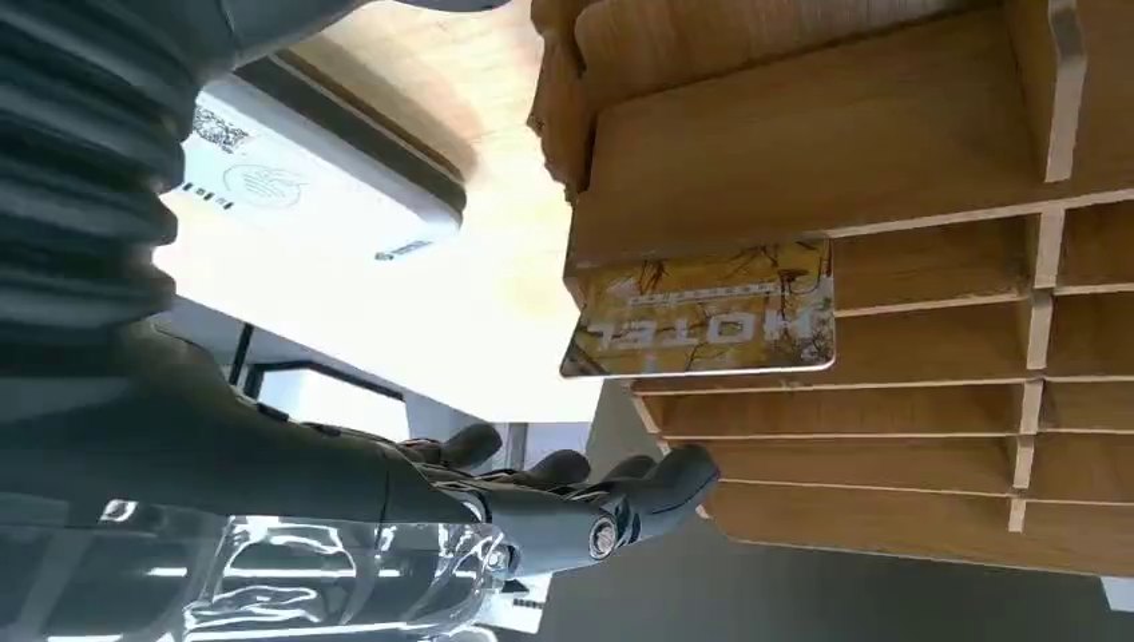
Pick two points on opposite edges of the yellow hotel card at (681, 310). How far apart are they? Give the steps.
Physical size ≈ 5.3 cm
Endpoints: (581, 315), (832, 303)
Size in pixels = √((832 - 581)² + (315 - 303)²) = 251 px
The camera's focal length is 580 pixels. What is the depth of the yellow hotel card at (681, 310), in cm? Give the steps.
Depth = focal length × physical size / size in pixels = 580 × 5.3 / 251 = 12.2 cm
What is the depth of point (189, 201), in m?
0.286
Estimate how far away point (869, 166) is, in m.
0.123
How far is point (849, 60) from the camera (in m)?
0.136
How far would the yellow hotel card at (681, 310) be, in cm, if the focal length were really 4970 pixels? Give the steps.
Depth = focal length × physical size / size in pixels = 4970 × 5.3 / 251 = 104.9 cm
